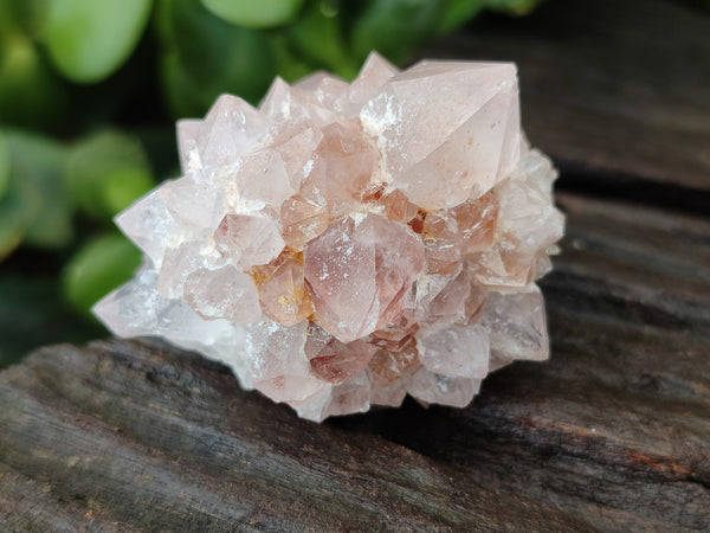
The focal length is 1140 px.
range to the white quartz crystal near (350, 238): 17.2 cm.
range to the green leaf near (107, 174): 24.4 cm.
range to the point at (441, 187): 17.4 cm.
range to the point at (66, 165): 25.0 cm.
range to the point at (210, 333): 18.7 cm.
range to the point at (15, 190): 24.1 cm.
